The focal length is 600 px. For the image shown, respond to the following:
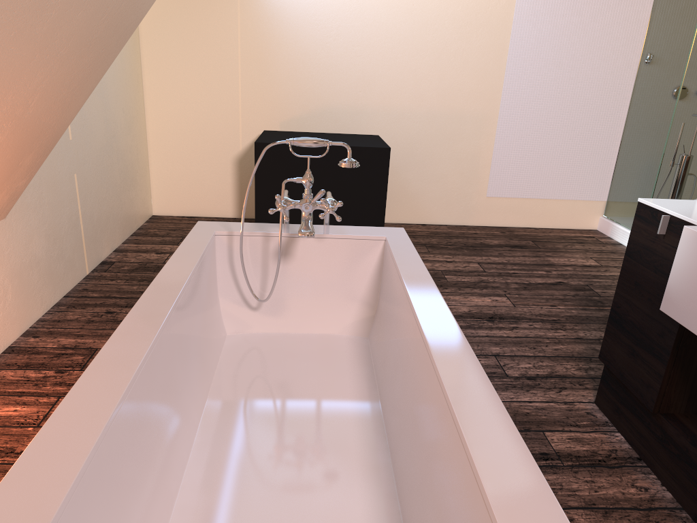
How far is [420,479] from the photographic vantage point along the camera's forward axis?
133 cm

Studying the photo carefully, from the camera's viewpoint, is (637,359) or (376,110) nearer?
(637,359)

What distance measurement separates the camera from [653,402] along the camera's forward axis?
2.01 metres

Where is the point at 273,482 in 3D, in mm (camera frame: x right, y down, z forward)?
(-181, 477, 1463)

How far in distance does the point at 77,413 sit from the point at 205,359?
0.86 m

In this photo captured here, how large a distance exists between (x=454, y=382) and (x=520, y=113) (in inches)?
167

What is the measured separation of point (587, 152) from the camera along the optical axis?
5.09 metres

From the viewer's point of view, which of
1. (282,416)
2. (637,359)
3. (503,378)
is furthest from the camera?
(503,378)

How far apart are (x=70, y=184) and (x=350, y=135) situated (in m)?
2.05

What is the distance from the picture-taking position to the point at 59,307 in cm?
313

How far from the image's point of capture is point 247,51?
4677 mm

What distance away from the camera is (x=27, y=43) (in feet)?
5.32

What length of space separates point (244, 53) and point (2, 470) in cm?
367

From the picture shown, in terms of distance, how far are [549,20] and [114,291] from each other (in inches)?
150

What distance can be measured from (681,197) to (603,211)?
3.59ft

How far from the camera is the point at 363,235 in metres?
2.23

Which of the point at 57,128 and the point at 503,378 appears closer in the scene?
the point at 57,128

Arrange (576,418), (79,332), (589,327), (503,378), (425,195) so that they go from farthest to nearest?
(425,195), (589,327), (79,332), (503,378), (576,418)

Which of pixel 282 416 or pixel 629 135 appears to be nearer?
pixel 282 416

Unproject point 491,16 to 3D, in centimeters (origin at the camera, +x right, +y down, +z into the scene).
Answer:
(111, -209, 469)

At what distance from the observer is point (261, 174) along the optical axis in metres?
3.91

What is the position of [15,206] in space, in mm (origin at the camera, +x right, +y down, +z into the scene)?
(-1496, -354, 2709)

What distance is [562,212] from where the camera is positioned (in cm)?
528
